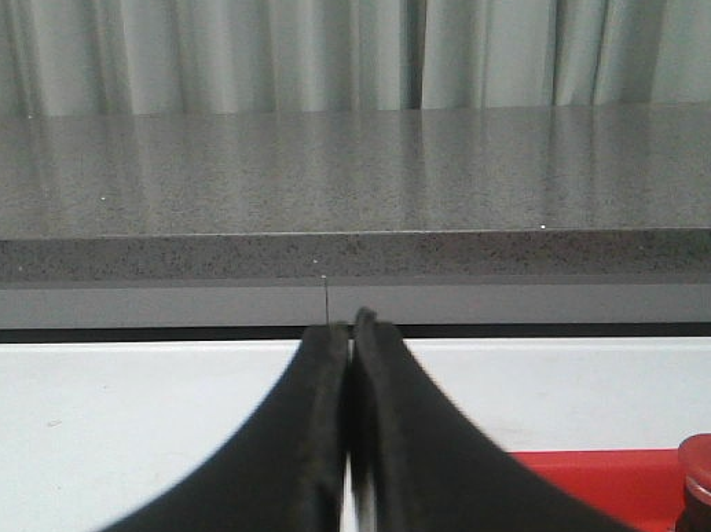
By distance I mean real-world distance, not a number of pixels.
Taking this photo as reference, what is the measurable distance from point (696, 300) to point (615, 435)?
0.598 feet

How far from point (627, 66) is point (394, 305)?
2.346ft

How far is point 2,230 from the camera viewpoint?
59.0 centimetres

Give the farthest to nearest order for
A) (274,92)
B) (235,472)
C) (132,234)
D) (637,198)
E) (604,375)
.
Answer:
(274,92)
(637,198)
(132,234)
(604,375)
(235,472)

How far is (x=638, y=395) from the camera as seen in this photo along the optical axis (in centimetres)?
50.0

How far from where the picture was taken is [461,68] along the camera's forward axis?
1066mm

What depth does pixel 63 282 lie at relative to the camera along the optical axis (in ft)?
1.912

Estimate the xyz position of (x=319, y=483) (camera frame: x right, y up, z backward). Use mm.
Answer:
(-4, -23, -74)

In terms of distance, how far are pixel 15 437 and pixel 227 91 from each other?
2.344 feet

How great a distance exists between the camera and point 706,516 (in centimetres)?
31.0

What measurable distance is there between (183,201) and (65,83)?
57.7 cm

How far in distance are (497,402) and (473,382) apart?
0.029m

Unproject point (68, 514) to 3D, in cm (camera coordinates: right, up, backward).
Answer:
(-16.7, -14.4, -40.7)

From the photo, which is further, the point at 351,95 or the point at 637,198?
the point at 351,95

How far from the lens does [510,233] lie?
0.545 metres

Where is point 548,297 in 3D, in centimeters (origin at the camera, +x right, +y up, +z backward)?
(16.3, -2.6, -57.8)

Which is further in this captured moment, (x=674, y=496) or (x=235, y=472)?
(x=674, y=496)

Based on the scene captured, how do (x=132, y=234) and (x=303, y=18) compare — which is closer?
(x=132, y=234)

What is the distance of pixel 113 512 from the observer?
1.335ft

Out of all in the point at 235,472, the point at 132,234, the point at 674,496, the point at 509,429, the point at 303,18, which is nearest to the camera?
the point at 235,472

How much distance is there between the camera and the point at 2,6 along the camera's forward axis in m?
1.051

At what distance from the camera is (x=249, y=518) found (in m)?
0.065

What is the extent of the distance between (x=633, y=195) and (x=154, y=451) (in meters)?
0.457
